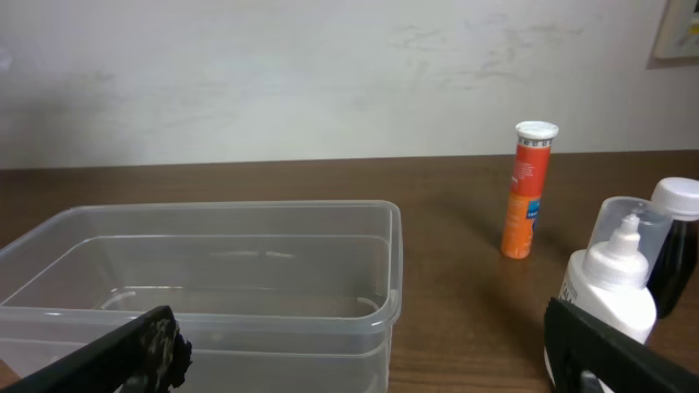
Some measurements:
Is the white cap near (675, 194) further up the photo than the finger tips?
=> Yep
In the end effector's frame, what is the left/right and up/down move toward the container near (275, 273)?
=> Left 6.9 cm, down 13.9 cm
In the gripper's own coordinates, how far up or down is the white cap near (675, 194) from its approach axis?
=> Down 3.0 cm
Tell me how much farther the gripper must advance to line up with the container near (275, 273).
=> About 20.7 cm
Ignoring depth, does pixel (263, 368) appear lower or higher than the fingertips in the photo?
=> Lower
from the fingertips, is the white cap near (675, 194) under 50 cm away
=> Yep
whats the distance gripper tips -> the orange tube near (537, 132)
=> About 28.2 cm
